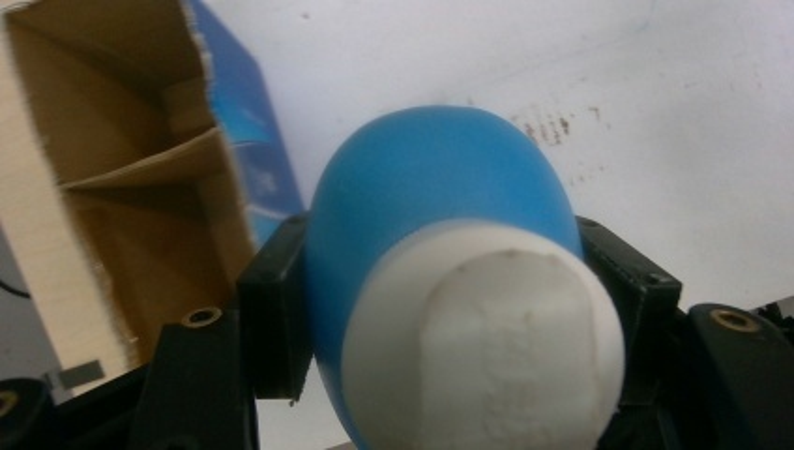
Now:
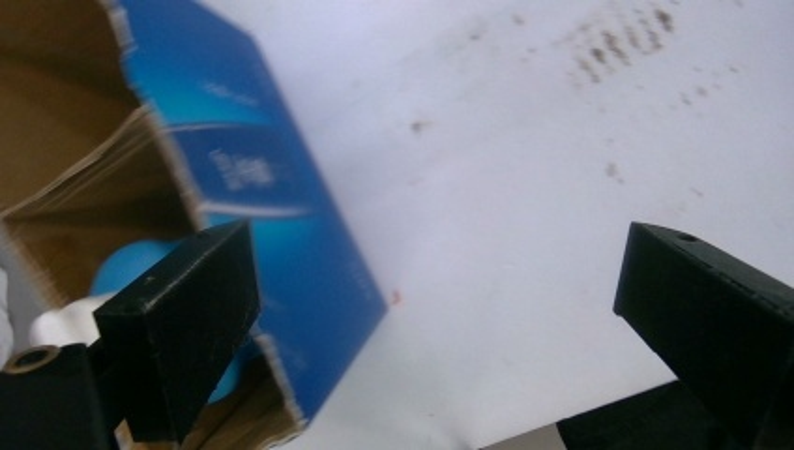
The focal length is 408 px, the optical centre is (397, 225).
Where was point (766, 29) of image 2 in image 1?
[621, 146]
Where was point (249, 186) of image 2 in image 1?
[266, 193]
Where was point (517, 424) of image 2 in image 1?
hidden
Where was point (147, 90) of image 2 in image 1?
[220, 115]
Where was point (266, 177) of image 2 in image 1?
[273, 187]
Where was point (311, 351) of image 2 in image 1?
hidden
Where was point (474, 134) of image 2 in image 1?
hidden
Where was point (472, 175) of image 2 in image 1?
hidden
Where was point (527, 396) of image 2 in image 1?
hidden
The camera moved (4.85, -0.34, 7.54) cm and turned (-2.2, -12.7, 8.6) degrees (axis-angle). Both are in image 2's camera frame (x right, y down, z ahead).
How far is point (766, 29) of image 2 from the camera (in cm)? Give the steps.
In image 1: (621, 146)
Lens distortion: small
Corrected for the turn = (621, 146) rotated by (2.2, 12.7, -8.6) degrees = (741, 69)
Parallax in y = 69 - 29 = 40 px
Pixels from centre = 69 - 225 = -156 px
Depth = (focal length * move down - pixels from centre * move ahead) / parallax = (408 * (-0.34) - (-156) * 7.54) / 40 = (-138.72 - (-1176.24)) / 40 = 1037.52 / 40 = 25.9 cm
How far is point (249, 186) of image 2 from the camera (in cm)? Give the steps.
In image 1: (266, 193)
Lens distortion: small
Corrected for the turn = (266, 193) rotated by (2.2, 12.7, -8.6) degrees = (356, 192)
Parallax in x = 356 - 249 = 107 px
Pixels from centre = 356 - 397 = -41 px
Depth = (focal length * move right - pixels from centre * move ahead) / parallax = (408 * 4.85 - (-41) * 7.54) / 107 = (1978.8 - (-309.14)) / 107 = 2287.94 / 107 = 21.4 cm
